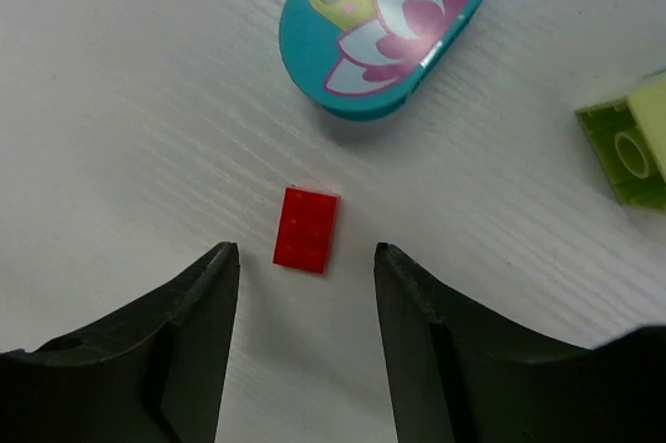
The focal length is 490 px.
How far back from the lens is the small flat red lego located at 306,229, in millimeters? ~147 mm
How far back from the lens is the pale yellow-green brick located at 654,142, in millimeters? ~109 mm
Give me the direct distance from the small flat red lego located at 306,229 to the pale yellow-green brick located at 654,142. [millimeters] ~90 mm
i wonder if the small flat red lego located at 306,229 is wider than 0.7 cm Yes
